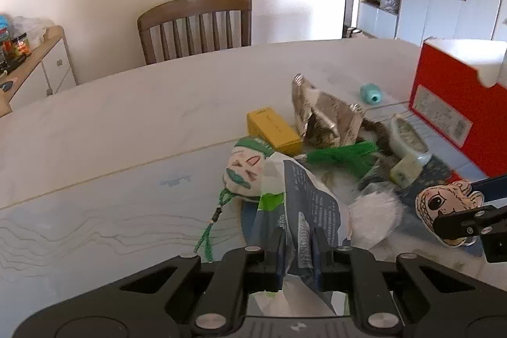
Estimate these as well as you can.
Q: the foil wrapper, width
A: 8.1 centimetres
Q: distance from camera to the red box?
A: 27.4 centimetres
